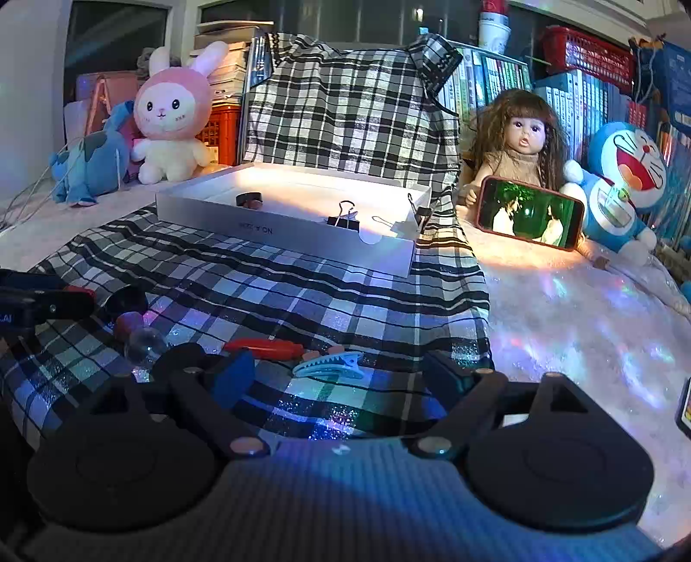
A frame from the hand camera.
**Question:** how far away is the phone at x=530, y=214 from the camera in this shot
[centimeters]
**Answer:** Its depth is about 39.0cm.

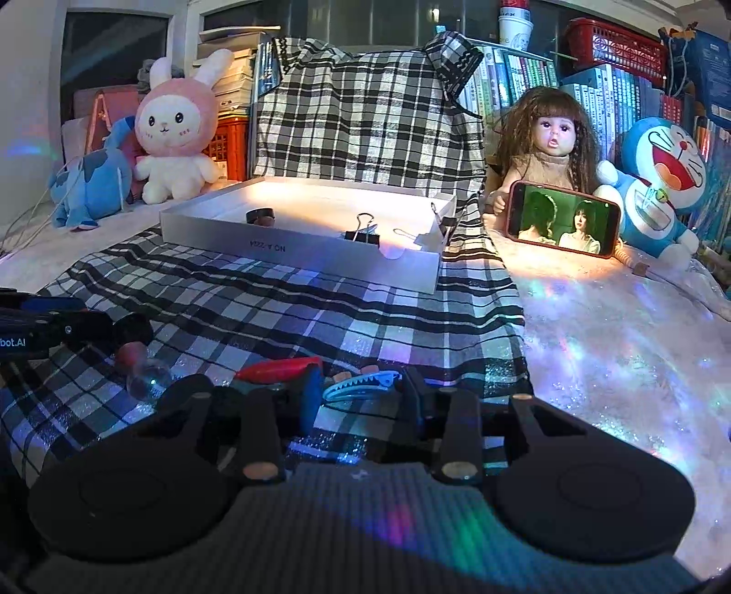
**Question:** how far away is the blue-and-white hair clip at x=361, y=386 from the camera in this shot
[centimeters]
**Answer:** Its depth is about 13.8cm.

